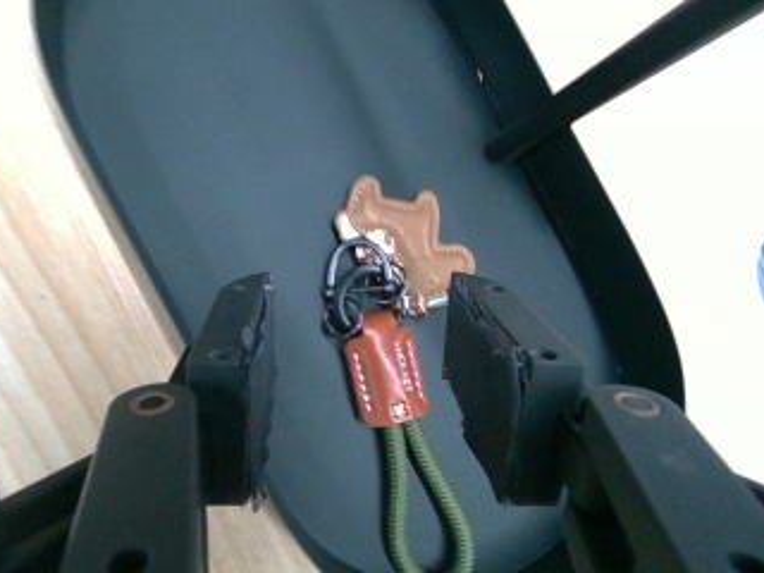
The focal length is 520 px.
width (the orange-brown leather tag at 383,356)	0.026 metres
